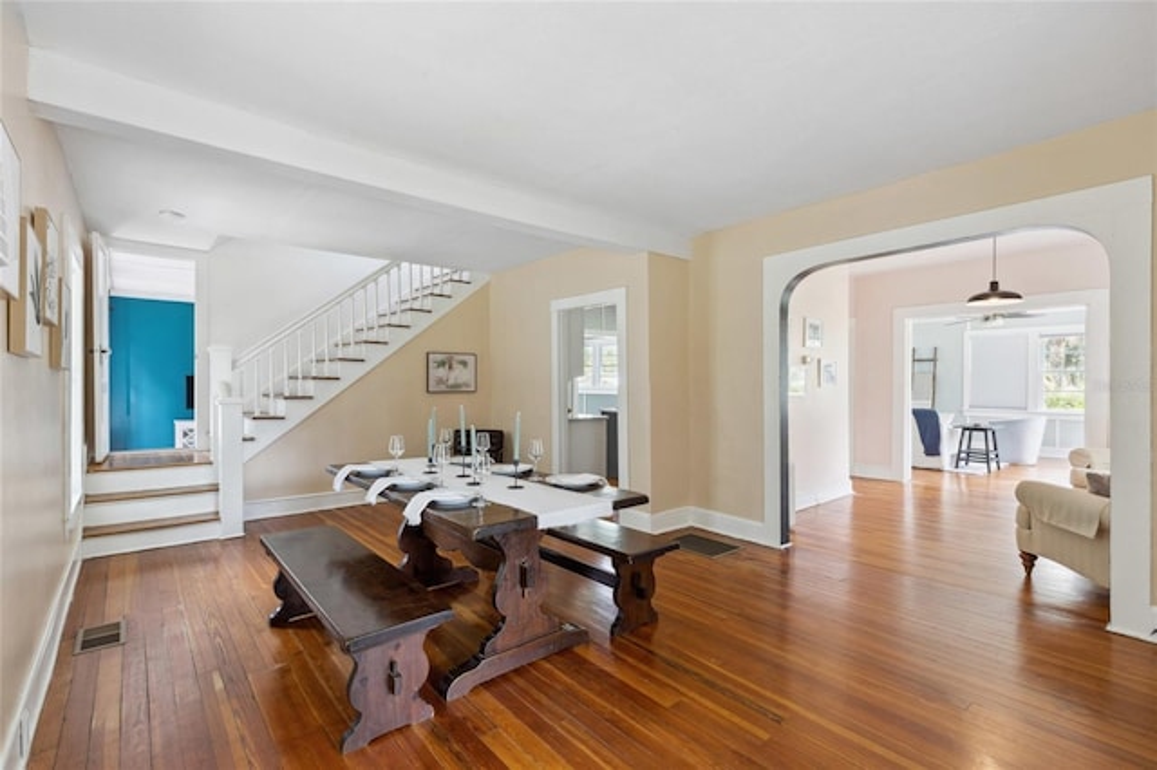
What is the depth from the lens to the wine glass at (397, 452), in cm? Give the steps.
Edge pixels: (396, 434), (396, 471)
Actual size across the line of sight ≈ 21.9 cm
Apparent size = 471 - 434 = 37 px
Focal length ≈ 540 px
Depth = focal length · actual size / apparent size = 540 · 21.9 / 37 = 319.6 cm
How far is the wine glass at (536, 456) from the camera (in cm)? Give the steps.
Edge pixels: (536, 438), (536, 474)
Actual size across the line of sight ≈ 19.7 cm
Apparent size = 474 - 438 = 36 px
Depth = focal length · actual size / apparent size = 540 · 19.7 / 36 = 295.5 cm
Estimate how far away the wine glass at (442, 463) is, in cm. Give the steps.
Edge pixels: (441, 441), (441, 486)
Actual size across the line of sight ≈ 27.9 cm
Apparent size = 486 - 441 = 45 px
Depth = focal length · actual size / apparent size = 540 · 27.9 / 45 = 334.8 cm
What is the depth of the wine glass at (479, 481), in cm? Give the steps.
Edge pixels: (482, 450), (477, 507)
Actual size across the line of sight ≈ 33.6 cm
Apparent size = √((482 - 477)² + (507 - 450)²) = 57 px
Depth = focal length · actual size / apparent size = 540 · 33.6 / 57 = 318.3 cm
